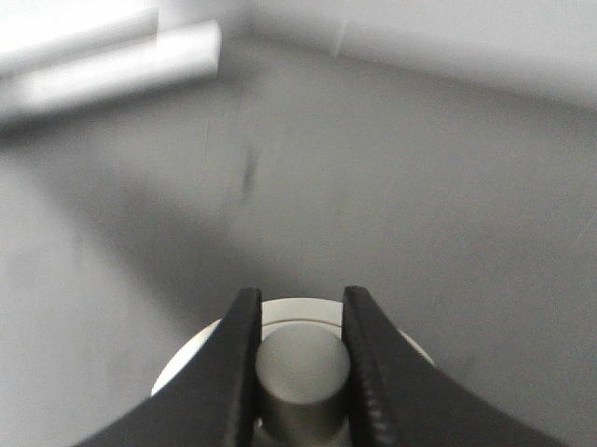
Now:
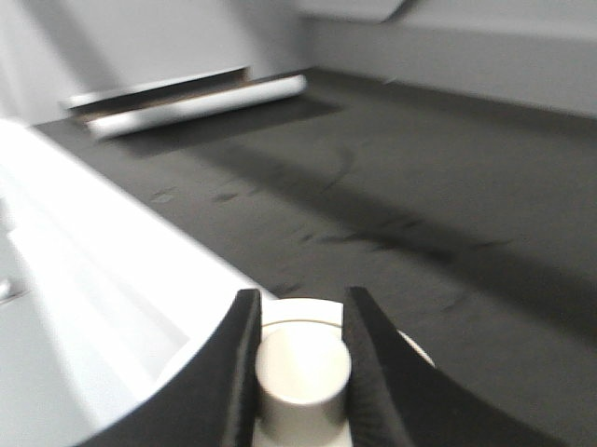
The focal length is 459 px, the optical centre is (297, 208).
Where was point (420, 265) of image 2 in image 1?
out of view
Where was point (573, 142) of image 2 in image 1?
[559, 164]
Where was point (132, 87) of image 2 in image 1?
out of view
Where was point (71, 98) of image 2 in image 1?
out of view
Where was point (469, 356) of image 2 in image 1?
out of view
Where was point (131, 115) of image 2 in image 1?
out of view
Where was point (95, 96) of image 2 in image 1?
out of view
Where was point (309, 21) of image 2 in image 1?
out of view
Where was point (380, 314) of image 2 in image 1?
on the gripper
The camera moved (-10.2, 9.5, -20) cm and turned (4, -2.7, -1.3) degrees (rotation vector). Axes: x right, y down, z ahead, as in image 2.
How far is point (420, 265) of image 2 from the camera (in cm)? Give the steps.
In image 1: out of view, so can't triangulate
Depth ≈ 42.5 cm
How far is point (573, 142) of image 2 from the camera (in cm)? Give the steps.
In image 1: (559, 164)
Lens distortion: small
Without the rotation = (559, 164) rotated by (-4, 2.7, 1.3) degrees = (588, 202)
Shift in y = 202 − 142 = 60 px
Pixels from centre = 202 − 208 = -6 px
Depth = (focal length × move down − pixels from centre × move ahead) ÷ shift = (459 × 9.5 − (-6) × (-20)) ÷ 60 = (4360.5 − 120) ÷ 60 = 4240.5 ÷ 60 = 70.7 cm
